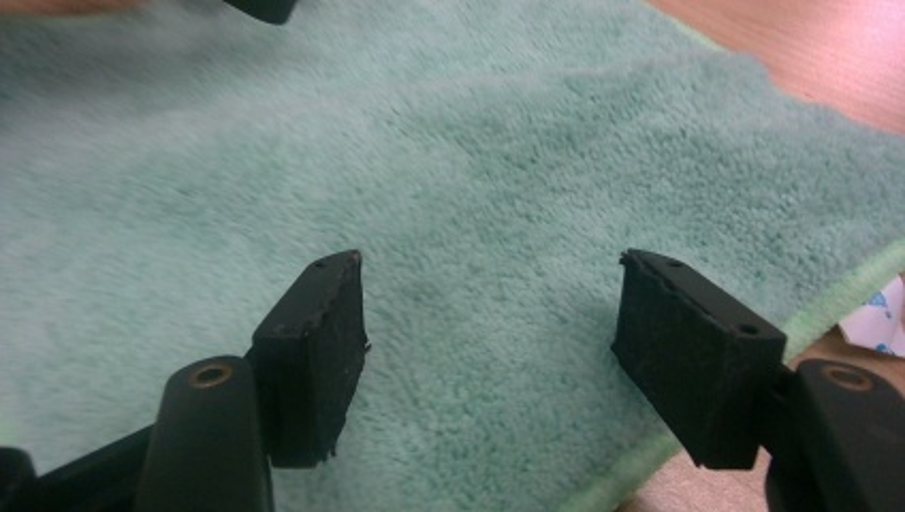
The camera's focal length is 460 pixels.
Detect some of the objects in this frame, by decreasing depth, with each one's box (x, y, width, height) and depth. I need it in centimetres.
- green towel: [0, 0, 905, 512], 14.6 cm
- black object: [613, 250, 292, 262], 8.0 cm
- black object: [0, 252, 369, 260], 6.4 cm

